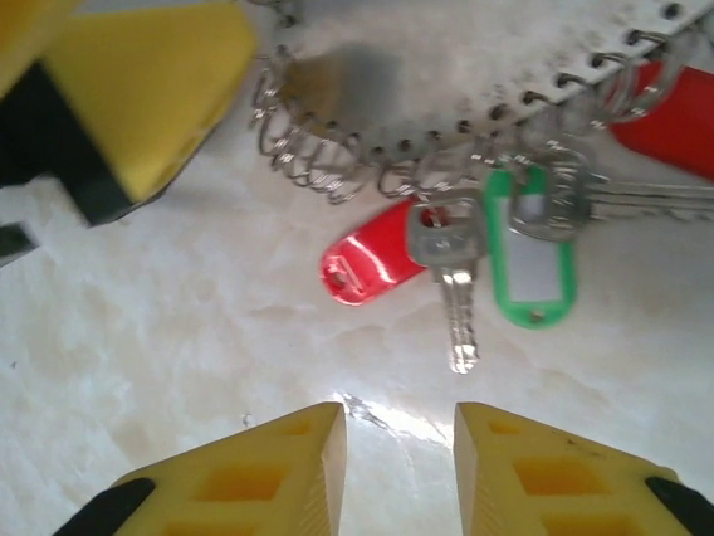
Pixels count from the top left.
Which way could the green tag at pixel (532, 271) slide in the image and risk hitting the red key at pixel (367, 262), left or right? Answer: left
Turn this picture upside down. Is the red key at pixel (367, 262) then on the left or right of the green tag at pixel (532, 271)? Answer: right
